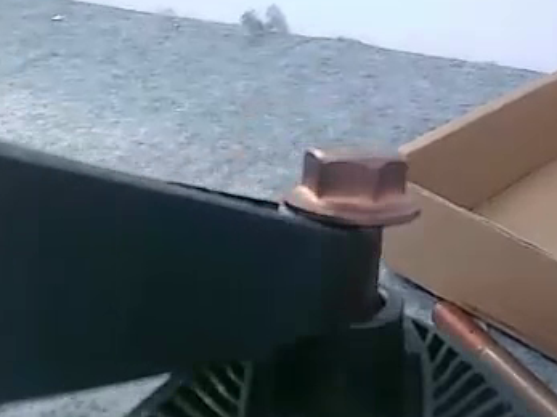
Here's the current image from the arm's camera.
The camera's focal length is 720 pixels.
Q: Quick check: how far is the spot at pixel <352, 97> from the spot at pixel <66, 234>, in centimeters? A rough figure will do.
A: 34 cm.
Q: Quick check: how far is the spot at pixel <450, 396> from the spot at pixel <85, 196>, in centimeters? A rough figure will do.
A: 6 cm.
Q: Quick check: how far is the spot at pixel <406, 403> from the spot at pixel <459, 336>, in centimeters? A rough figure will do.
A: 11 cm.
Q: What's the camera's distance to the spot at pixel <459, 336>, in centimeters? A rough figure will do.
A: 22 cm.
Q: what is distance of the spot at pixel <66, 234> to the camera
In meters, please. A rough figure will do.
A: 0.07 m.
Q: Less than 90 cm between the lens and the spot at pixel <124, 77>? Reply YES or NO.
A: YES.
